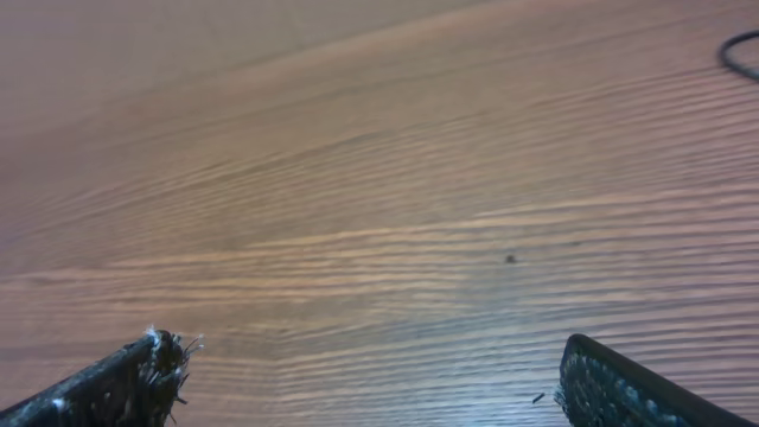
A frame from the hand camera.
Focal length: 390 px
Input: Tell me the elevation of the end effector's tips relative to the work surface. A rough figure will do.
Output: The tips are 105mm up.
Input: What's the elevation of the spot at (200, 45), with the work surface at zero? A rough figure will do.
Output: It's 41mm up.
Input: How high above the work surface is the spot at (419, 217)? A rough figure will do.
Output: Its height is 0mm.
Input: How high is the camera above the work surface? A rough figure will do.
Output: It's 193mm up.
